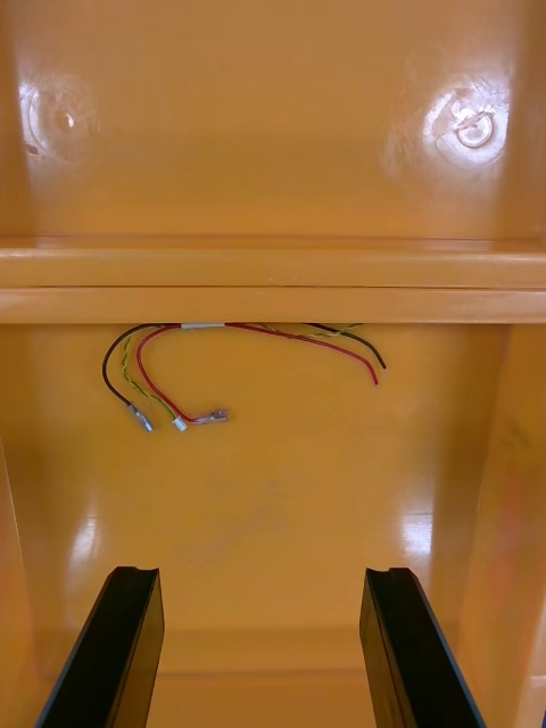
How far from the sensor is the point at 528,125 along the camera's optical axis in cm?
23.2

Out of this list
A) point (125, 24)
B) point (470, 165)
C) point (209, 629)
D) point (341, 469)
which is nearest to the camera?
point (125, 24)

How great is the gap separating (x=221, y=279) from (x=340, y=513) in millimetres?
186

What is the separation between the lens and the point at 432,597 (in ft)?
1.04

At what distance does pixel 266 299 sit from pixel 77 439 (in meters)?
0.16

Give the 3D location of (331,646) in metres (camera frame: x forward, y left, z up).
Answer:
(0.323, -0.050, -0.206)

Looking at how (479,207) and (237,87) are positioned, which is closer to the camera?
(237,87)

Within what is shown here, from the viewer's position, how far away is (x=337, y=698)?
323 millimetres

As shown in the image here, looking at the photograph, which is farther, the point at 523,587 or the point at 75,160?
the point at 523,587

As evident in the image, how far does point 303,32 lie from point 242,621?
0.36 m

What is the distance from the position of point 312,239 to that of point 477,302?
0.09m

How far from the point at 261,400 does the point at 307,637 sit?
7.28 inches

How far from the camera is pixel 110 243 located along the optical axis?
0.20m

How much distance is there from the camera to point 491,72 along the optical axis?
0.22 metres

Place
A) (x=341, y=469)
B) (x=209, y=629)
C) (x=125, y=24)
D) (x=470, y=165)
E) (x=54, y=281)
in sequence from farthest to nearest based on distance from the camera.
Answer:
1. (x=209, y=629)
2. (x=341, y=469)
3. (x=470, y=165)
4. (x=125, y=24)
5. (x=54, y=281)

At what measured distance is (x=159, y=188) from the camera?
23.2cm

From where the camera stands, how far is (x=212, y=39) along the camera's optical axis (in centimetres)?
21.4

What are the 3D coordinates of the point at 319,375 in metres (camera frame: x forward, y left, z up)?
(0.267, -0.033, -0.007)

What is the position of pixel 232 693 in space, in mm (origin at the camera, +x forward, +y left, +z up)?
(324, 22, -241)

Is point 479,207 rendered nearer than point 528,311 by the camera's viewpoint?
No

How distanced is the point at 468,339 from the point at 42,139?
0.838 feet

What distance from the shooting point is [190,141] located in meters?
0.23

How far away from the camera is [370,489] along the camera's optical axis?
0.29 m
